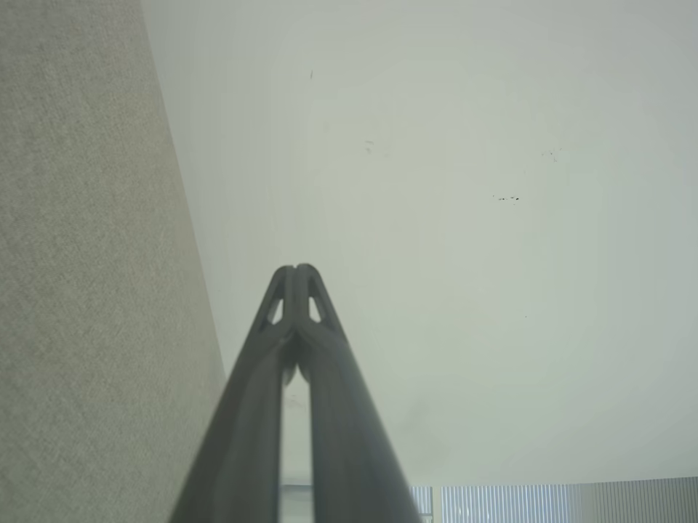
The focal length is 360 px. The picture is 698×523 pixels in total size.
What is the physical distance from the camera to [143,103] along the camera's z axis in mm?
254

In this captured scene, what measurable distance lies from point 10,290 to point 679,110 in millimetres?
835

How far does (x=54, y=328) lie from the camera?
6.58 inches

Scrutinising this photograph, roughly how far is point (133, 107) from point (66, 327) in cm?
16.4

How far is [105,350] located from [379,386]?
0.811 m

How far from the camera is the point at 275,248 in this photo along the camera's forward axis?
677mm

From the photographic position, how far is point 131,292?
24.0 centimetres

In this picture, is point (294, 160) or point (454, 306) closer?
point (294, 160)

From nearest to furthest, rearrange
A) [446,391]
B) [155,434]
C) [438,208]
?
1. [155,434]
2. [438,208]
3. [446,391]

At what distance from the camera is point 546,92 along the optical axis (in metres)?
0.553

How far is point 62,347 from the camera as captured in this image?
6.83 inches

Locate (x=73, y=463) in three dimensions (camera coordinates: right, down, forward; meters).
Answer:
(-0.156, 0.116, 0.185)

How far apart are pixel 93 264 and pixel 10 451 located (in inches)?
4.00

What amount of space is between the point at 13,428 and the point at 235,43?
0.505 m

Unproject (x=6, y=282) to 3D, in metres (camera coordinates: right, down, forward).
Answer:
(-0.152, 0.010, 0.140)

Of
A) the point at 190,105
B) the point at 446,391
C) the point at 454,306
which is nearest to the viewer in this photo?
the point at 190,105

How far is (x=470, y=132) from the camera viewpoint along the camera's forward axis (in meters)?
0.580

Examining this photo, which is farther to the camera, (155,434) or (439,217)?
(439,217)

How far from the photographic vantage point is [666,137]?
23.60 inches

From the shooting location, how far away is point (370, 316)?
800 millimetres

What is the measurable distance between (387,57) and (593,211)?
0.469m

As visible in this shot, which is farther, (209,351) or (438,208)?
(438,208)

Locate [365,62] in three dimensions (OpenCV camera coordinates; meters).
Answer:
(0.023, -0.287, 0.504)
